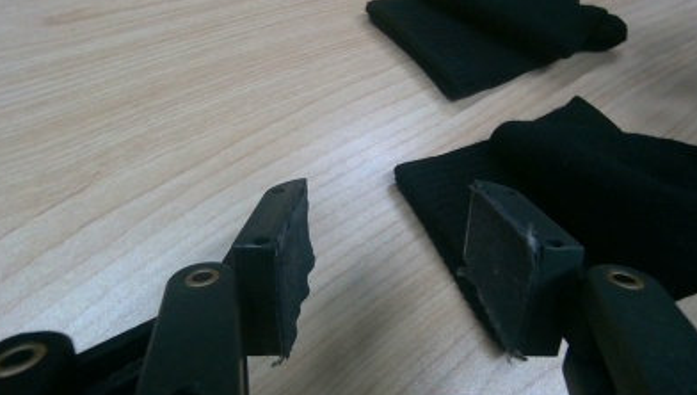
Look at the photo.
| the point at (349, 200) depth value (millimetres) | 147 |
| the point at (404, 207) camera range (millimetres) | 148 |
| the point at (281, 61) camera distance (millimetres) | 180 |
| additional distance the point at (57, 18) beyond the point at (658, 305) (millimetres) | 116 |
| lens-to-point at (315, 50) distance (millimetres) | 186 |
| the point at (57, 18) distance from the point at (315, 50) (millimetres) | 117 |
